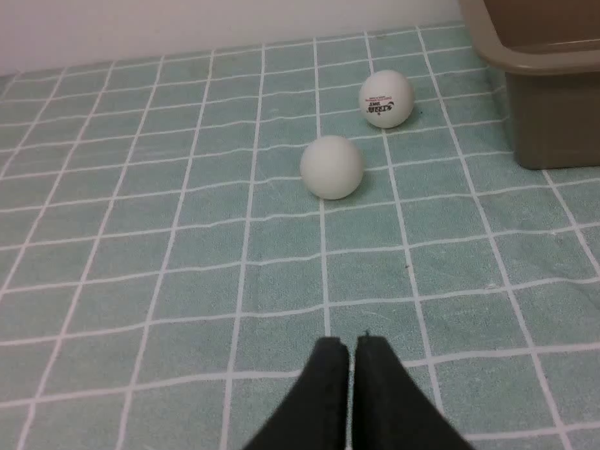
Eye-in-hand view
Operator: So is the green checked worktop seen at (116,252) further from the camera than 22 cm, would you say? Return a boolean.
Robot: True
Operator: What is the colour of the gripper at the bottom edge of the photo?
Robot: Black
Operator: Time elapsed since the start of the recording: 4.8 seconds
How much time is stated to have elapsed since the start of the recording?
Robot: The stated elapsed time is 4.8 seconds.
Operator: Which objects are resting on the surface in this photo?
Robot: Two balls and a bin
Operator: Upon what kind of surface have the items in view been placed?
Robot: A green checked surface
